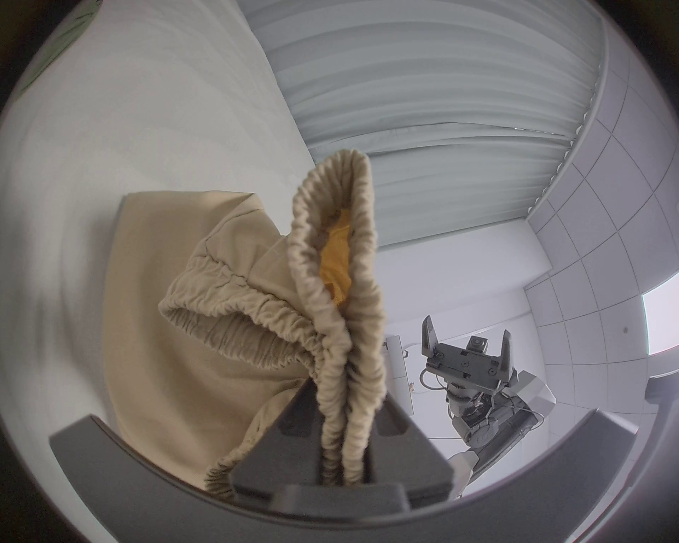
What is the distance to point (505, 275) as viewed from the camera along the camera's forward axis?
67.61 inches

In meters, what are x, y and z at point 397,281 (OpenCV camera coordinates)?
(0.674, 0.104, 2.067)

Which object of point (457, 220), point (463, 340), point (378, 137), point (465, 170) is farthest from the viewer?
point (463, 340)

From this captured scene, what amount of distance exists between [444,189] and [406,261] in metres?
0.919

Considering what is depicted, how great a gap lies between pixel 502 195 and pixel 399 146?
1354mm

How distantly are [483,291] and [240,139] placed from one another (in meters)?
2.437

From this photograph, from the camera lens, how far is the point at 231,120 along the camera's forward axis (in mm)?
275

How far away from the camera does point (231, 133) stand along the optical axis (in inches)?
10.81

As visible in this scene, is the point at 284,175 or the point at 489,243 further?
the point at 489,243

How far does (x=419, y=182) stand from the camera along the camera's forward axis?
1.309m

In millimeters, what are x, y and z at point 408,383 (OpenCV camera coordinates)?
(924, 1470, 2109)

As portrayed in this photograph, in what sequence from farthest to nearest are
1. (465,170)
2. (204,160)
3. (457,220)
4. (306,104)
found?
(457,220)
(465,170)
(306,104)
(204,160)

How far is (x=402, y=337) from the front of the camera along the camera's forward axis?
7.342ft

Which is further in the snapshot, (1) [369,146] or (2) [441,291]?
(2) [441,291]

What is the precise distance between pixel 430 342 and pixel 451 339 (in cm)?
255.1

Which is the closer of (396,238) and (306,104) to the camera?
(306,104)

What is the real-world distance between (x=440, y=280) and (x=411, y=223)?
0.753 meters

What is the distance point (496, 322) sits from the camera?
2.071 meters

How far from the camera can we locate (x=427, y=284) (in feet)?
6.504

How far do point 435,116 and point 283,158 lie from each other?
1.028 metres

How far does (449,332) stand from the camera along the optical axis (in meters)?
2.236

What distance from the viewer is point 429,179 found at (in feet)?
4.186

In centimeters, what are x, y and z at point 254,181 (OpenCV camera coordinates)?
(-18.1, -19.6, 35.0)
